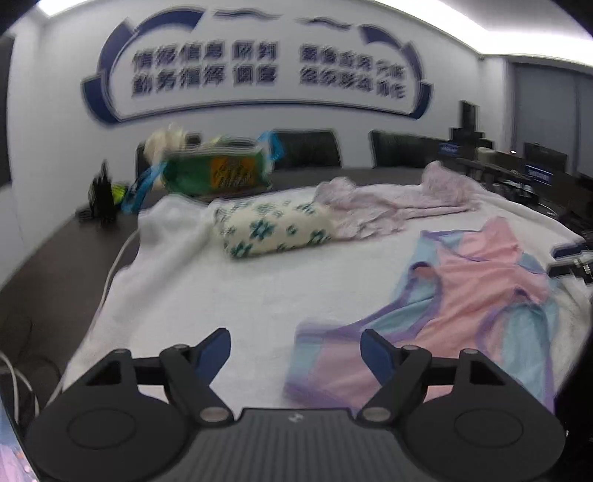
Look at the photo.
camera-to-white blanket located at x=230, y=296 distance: 31.0 centimeters
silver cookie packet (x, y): no silver cookie packet visible
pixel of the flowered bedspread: no flowered bedspread in this image
